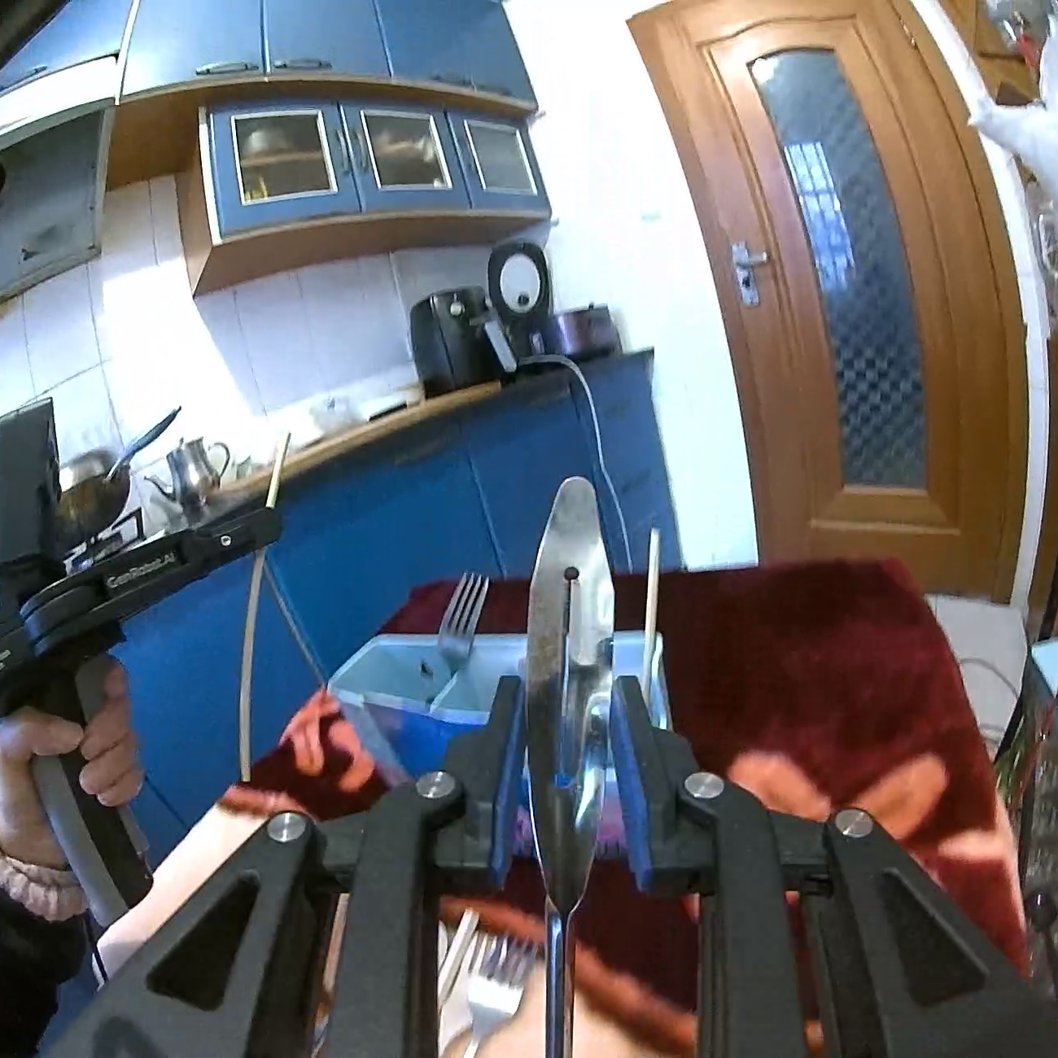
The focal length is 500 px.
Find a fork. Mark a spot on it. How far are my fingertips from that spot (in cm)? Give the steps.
Where the fingertips would meet: at (568, 702), depth ≈ 12.9 cm
Fork: at (456, 630), depth ≈ 28.8 cm
Ahead = object depth − fingertip depth = 28.8 − 12.9 = 15.9 cm
Right of the fingertips ≈ -6.5 cm
Down from the fingertips ≈ 0.2 cm
Distance = √(ahead² + right² + down²) = √(15.9² + (-6.5)² + 0.2²) = 17.2 cm
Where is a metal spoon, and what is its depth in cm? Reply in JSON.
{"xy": [570, 604], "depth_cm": 12.9}
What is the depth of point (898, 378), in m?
1.03
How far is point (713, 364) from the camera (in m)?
1.36
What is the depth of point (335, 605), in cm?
80.6
